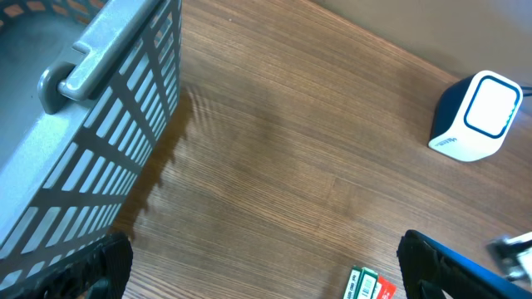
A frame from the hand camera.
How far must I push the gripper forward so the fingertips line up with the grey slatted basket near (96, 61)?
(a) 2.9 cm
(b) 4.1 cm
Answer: b
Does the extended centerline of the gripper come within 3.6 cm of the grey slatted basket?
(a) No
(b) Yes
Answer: a
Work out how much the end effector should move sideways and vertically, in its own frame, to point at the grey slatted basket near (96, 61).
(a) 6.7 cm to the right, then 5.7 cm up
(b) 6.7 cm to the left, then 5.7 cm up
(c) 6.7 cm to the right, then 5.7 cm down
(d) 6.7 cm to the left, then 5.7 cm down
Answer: b
